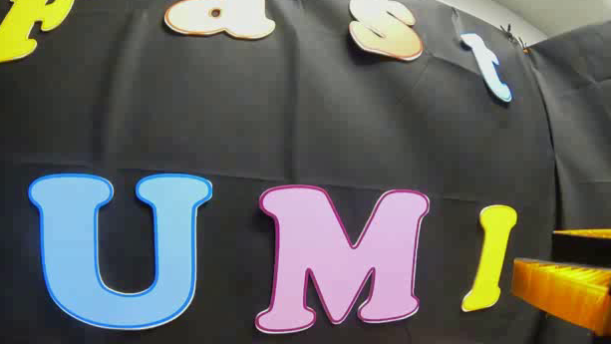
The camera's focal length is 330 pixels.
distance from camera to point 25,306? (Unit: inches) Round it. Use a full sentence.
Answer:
The camera is separated from point 25,306 by 14 inches.
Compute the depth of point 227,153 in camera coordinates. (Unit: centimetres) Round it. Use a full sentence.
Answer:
From the viewpoint of this photo, point 227,153 is 51 centimetres away.
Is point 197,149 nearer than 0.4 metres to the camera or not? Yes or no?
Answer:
no
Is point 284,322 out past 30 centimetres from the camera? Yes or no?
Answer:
yes
